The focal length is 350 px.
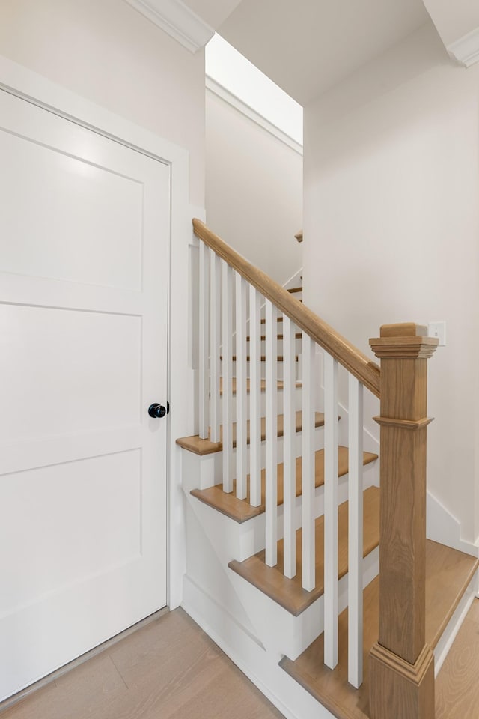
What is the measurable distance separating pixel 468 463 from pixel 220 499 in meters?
1.14

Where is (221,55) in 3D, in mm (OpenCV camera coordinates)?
(-139, -2299, 2668)

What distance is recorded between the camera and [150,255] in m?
1.49

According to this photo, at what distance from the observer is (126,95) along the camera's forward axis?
1426 millimetres

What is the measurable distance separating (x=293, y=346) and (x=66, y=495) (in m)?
0.97

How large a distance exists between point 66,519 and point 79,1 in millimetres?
1910

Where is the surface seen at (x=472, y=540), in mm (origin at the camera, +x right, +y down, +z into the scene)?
(1047, 812, 1582)

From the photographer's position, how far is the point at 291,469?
1.18 meters

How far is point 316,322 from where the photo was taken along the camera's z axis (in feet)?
3.45

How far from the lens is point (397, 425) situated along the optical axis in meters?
0.85

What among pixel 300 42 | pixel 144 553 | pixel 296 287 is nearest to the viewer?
pixel 144 553

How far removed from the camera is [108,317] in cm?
137

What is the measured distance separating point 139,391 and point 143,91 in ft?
4.13

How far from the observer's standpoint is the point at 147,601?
4.85 feet

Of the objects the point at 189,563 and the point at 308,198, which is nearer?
the point at 189,563

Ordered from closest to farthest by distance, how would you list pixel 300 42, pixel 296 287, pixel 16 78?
pixel 16 78 → pixel 300 42 → pixel 296 287

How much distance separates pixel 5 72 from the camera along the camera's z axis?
3.69 ft

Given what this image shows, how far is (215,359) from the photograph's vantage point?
153 centimetres

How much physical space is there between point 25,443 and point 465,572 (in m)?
1.78

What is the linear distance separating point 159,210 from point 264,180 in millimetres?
1890

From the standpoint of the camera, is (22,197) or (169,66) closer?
(22,197)

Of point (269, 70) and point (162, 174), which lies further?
point (269, 70)

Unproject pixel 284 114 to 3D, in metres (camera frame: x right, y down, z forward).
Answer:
(0.40, -2.22, 3.20)
